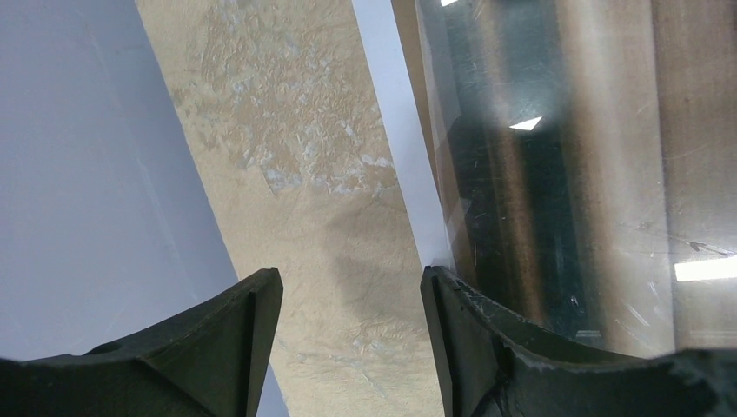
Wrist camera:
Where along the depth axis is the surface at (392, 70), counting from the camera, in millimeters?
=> 135
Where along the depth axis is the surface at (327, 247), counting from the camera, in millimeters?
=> 177
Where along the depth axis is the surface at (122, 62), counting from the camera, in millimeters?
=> 212
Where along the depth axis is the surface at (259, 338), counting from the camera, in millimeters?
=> 119
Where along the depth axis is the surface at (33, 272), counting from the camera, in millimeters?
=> 173
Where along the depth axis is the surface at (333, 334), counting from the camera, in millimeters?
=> 193
